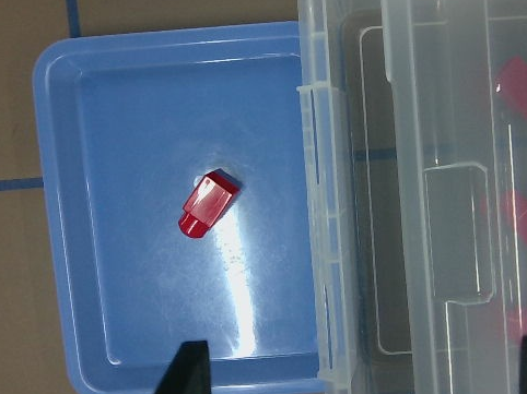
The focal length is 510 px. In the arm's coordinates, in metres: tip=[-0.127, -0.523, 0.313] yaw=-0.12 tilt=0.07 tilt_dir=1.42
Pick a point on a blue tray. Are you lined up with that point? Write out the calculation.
Blue tray: at (142, 112)
Where the gripper would land: (344, 251)
Gap right in the picture ≈ -0.178 m
Gap up in the picture ≈ 0.099 m
Picture right, in the arm's axes = (cos(yaw), sin(yaw)) = (cos(-0.12), sin(-0.12)) = (0.993, -0.120)
Picture up, in the arm's axes = (-sin(yaw), cos(yaw)) = (0.120, 0.993)
Move = gap right · picture right + gap up · picture up = -0.178 · (0.993, -0.120) + 0.099 · (0.120, 0.993) = (-0.165, 0.120) m
New position = tip + move = (-0.127, -0.523) + (-0.165, 0.120) = (-0.292, -0.403) m
Distance to move = √((-0.165)² + 0.120²) = 0.204 m
Lined up (within 0.02 m)? 0.204 ≥ 0.02, so no
